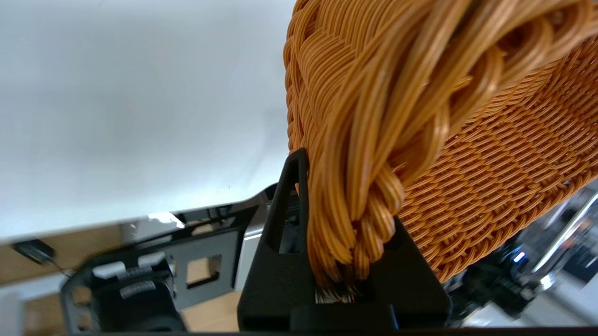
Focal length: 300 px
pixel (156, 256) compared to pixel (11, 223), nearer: pixel (11, 223)
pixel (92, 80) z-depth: 26 cm
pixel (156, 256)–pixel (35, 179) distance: 17 cm
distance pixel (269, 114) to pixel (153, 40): 16 cm
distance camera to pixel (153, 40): 27 cm
